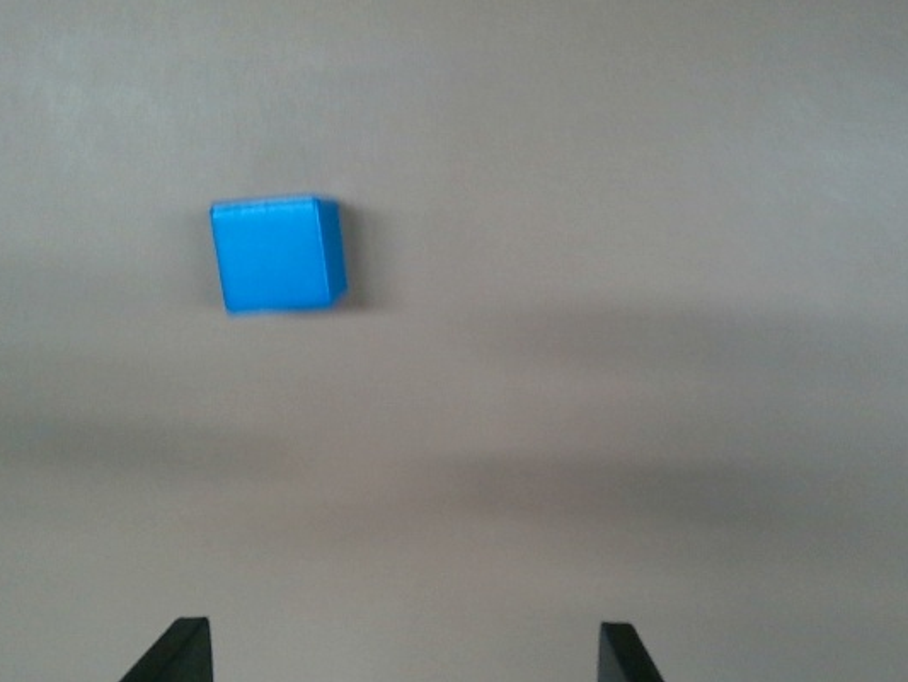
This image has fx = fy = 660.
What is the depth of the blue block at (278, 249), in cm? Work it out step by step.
True size ≈ 4.9 cm
Edges: (274, 199), (283, 310)
Size in the image = √((283 − 274)² + (310 − 199)²) = 111 px
Distance = focal length × true size ÷ size in the image = 660 × 4.9 ÷ 111 = 29.1 cm
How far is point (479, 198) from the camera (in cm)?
33.5
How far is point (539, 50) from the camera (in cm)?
31.6
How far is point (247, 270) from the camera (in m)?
0.30
